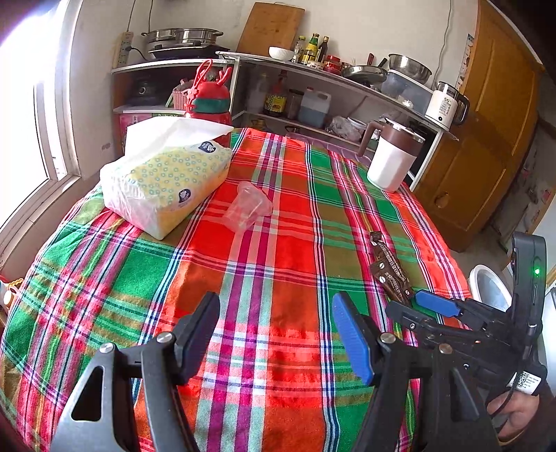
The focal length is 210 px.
For the surface at column 150, row 244 versus the surface at column 330, row 249, the deeper object is the surface at column 330, row 249.
The yellow tissue pack at pixel column 166, row 184 has a depth from the camera of 6.9 inches.
The image puts the surface at column 137, row 169 at a depth of 6.3 inches.
From the lens, the surface at column 351, row 147 is about 44.4 inches away.
The camera sees the surface at column 322, row 111 at a depth of 39.8 inches.
The straight-line distance between the yellow tissue pack at pixel column 166, row 184 and the surface at column 150, row 244 is 2.3 inches.
Measured from the camera, the surface at column 159, row 205 is 6.3 inches away.
